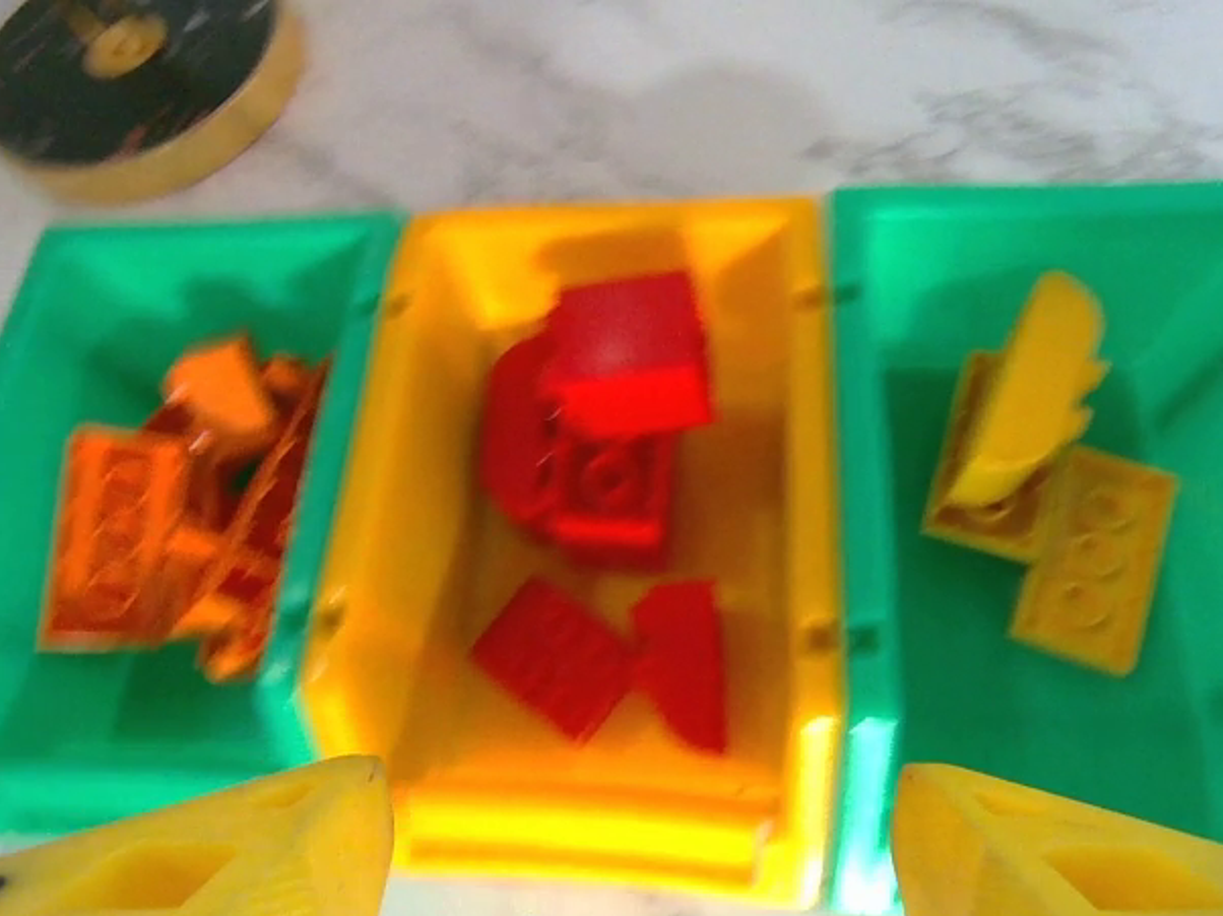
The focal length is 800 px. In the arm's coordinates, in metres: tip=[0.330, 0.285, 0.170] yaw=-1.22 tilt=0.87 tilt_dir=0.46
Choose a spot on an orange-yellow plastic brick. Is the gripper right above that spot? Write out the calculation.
Orange-yellow plastic brick: pixel (1087, 594)
Going straight down, the gripper lands at: (702, 833)
Offset right in the image ≈ 0.112 m
Offset up in the image ≈ 0.064 m
Image right, in the arm's axes = (cos(yaw), sin(yaw)) = (cos(-1.22), sin(-1.22)) = (0.344, -0.939)
Image up, in the arm's axes = (-sin(yaw), cos(yaw)) = (0.939, 0.344)
Move = offset right · image right + offset up · image up = 0.112 · (0.344, -0.939) + 0.064 · (0.939, 0.344) = (0.099, -0.083) m
New position = tip + move = (0.330, 0.285) + (0.099, -0.083) = (0.429, 0.202) m
Distance to move = √(0.099² + (-0.083)²) = 0.129 m
Lined up (within 0.02 m)? 0.129 ≥ 0.02, so no
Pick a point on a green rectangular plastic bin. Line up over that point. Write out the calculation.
Green rectangular plastic bin: pixel (116, 299)
Going straight down, the gripper lands at: (702, 833)
Offset right in the image ≈ -0.184 m
Offset up in the image ≈ 0.159 m
Image right, in the arm's axes = (cos(yaw), sin(yaw)) = (cos(-1.22), sin(-1.22)) = (0.344, -0.939)
Image up, in the arm's axes = (-sin(yaw), cos(yaw)) = (0.939, 0.344)
Move = offset right · image right + offset up · image up = -0.184 · (0.344, -0.939) + 0.159 · (0.939, 0.344) = (0.086, 0.227) m
New position = tip + move = (0.330, 0.285) + (0.086, 0.227) = (0.416, 0.512) m
Distance to move = √(0.086² + 0.227²) = 0.243 m
Already lined up (within 0.02 m)? 0.243 ≥ 0.02, so no
